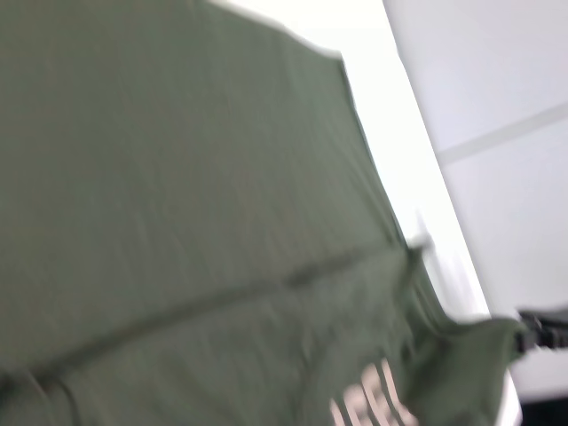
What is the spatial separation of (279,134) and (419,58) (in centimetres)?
54.9

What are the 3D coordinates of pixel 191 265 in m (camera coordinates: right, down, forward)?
(-0.046, 0.026, 0.286)

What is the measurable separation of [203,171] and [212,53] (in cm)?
9.9

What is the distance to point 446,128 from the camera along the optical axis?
0.860 m

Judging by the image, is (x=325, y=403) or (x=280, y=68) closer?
(x=325, y=403)

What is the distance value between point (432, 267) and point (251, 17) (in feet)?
1.217

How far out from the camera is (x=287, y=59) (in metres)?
0.475

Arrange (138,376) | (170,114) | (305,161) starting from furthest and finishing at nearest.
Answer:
1. (305,161)
2. (170,114)
3. (138,376)

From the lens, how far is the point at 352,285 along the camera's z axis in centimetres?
44.7

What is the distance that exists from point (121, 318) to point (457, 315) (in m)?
0.531

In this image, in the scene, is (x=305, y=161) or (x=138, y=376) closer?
(x=138, y=376)

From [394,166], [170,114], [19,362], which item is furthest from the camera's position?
[394,166]

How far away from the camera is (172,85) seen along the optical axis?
32.1cm

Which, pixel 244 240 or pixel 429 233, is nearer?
pixel 244 240

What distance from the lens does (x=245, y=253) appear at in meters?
0.330

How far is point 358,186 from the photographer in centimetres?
52.0

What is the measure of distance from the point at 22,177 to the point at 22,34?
0.228ft

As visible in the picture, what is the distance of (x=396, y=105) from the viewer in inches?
30.01

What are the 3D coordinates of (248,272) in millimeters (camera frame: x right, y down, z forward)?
(-18, 34, 326)

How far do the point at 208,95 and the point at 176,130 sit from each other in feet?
0.167

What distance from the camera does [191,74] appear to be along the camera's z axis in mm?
341

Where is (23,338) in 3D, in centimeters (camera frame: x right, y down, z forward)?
(-9.2, 4.4, 19.7)

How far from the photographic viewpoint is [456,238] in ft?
2.620
